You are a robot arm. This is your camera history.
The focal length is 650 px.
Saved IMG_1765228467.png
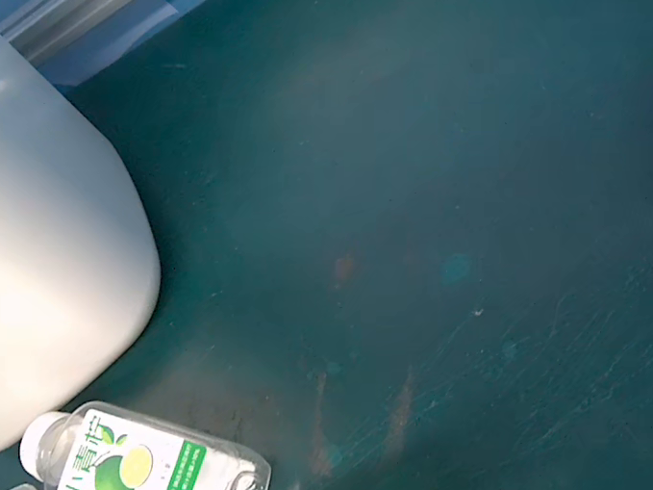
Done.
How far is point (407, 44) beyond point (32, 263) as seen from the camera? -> 0.095 m
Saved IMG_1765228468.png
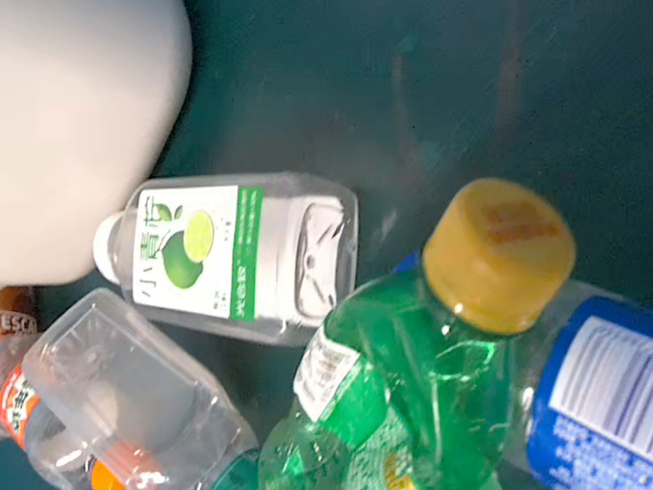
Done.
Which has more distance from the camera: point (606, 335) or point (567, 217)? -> point (567, 217)
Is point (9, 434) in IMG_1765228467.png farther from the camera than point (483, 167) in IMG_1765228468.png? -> yep
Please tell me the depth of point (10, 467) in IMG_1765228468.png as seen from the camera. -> 0.504 m
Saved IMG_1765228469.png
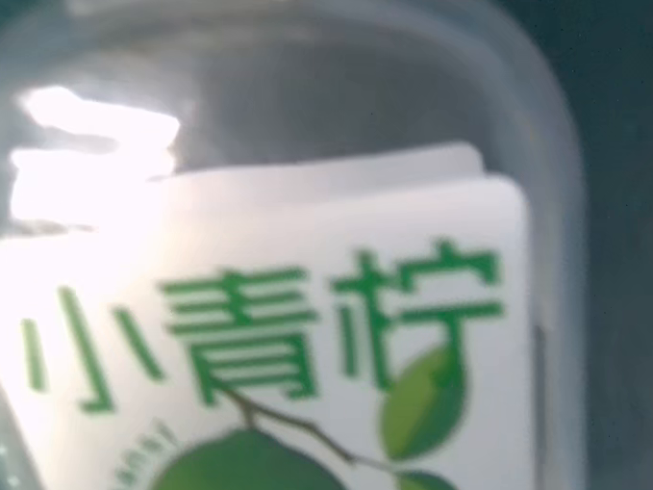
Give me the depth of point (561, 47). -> 0.091 m
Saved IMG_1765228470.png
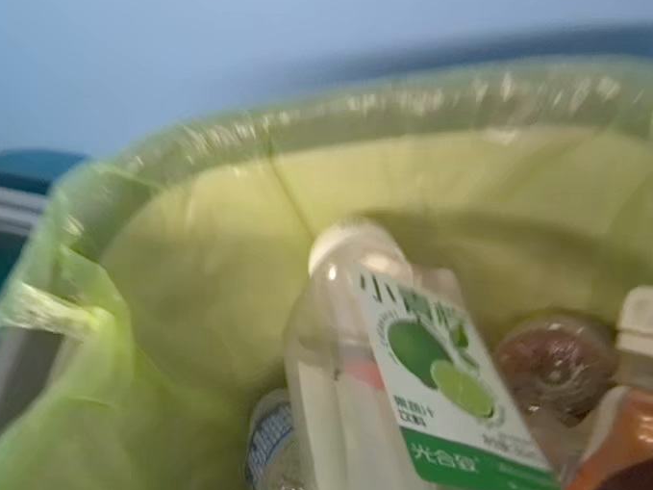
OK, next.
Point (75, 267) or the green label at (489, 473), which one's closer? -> the green label at (489, 473)
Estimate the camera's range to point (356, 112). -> 0.251 m
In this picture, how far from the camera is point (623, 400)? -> 0.178 m
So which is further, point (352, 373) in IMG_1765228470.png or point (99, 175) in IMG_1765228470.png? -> point (99, 175) in IMG_1765228470.png
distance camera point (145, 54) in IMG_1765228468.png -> 0.337 m
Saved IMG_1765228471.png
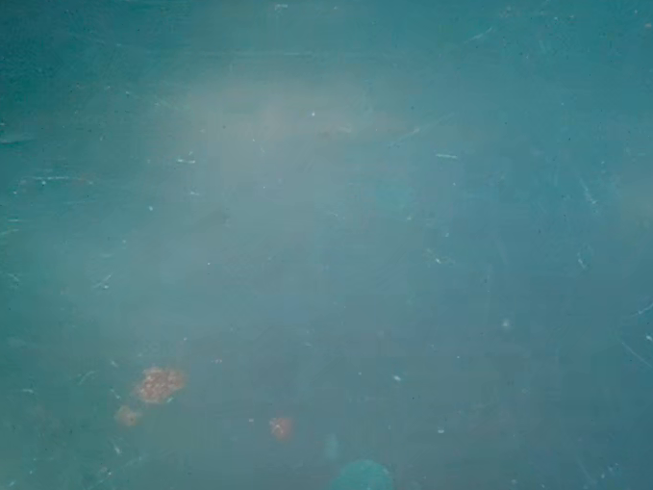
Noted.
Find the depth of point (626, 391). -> 0.197 m
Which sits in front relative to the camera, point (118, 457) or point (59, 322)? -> point (118, 457)
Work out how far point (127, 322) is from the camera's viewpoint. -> 0.214 m
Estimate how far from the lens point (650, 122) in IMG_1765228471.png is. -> 0.283 m
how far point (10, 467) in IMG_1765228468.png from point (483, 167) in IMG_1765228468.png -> 0.450 m
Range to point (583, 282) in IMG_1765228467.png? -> 0.320 m
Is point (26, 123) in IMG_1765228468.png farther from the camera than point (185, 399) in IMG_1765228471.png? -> yep
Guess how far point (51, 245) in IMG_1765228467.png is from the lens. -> 0.353 m
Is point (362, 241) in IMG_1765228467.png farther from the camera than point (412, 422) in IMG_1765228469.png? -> yep
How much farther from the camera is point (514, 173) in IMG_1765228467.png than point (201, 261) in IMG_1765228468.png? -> 0.079 m
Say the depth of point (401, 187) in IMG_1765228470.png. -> 0.259 m
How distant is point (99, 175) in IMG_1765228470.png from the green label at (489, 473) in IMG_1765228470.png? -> 0.172 m
